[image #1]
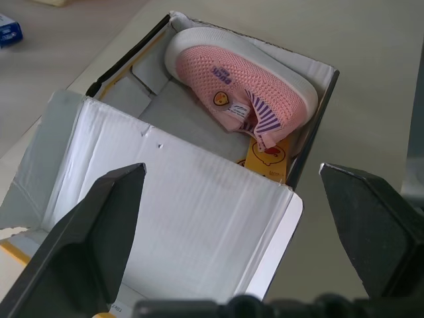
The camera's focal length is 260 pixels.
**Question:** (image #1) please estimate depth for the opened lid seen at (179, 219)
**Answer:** 7.1 in

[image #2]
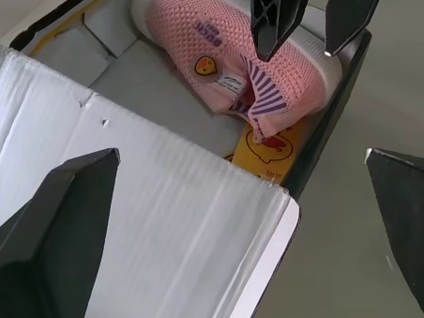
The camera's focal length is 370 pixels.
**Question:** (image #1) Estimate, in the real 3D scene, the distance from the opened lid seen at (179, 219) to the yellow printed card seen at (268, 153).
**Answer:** 4.5 in

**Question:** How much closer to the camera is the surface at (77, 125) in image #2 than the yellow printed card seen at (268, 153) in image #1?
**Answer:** 2.7 in

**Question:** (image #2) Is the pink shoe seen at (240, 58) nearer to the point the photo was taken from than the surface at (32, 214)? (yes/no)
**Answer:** no

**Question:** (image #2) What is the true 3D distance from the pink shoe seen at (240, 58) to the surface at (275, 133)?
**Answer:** 2.2 in

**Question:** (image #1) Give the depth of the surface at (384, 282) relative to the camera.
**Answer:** 2.6 in

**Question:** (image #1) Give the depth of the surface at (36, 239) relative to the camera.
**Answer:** 7.2 in

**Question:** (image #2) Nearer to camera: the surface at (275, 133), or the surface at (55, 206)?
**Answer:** the surface at (55, 206)

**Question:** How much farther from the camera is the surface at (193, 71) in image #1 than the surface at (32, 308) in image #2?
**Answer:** 7.7 in

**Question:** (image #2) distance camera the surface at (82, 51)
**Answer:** 10.0 in

